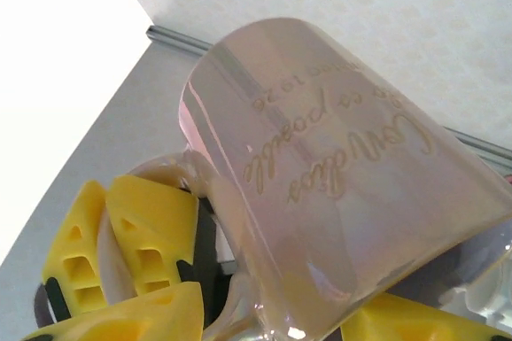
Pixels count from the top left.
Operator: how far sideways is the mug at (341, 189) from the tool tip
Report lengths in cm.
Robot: About 1.6cm right.
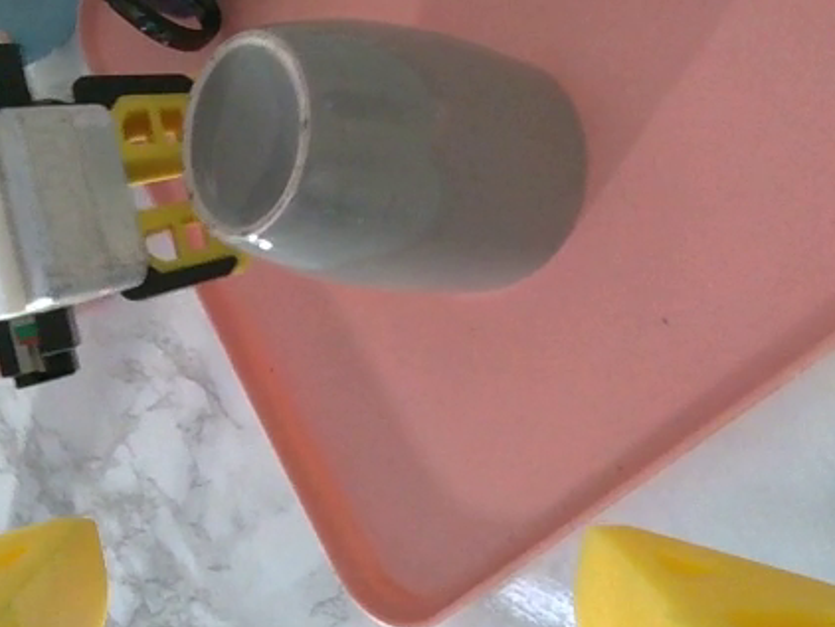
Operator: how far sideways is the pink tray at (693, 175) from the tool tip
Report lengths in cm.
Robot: About 9.7cm right.
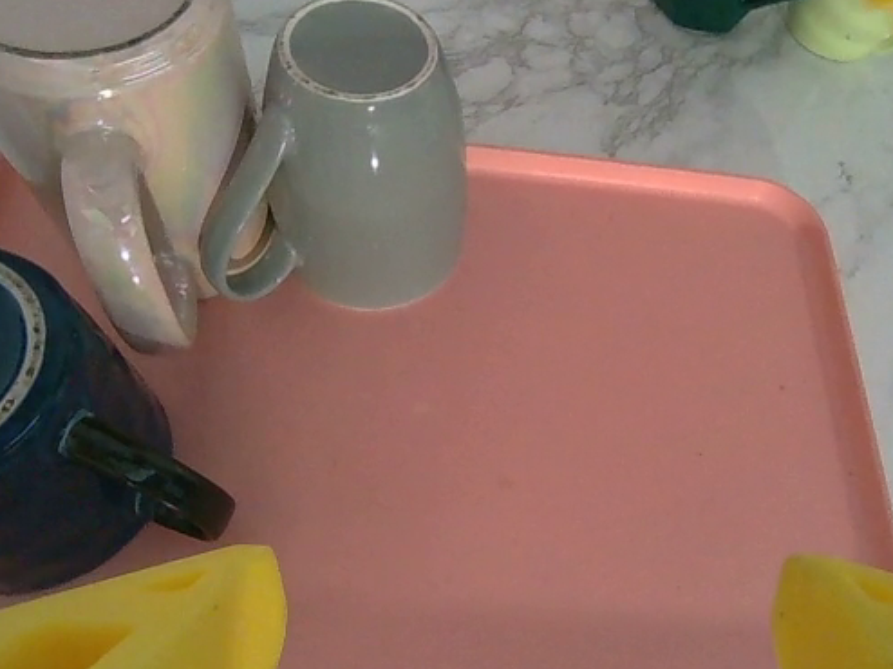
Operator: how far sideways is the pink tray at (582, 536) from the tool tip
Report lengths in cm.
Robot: About 1.9cm right.
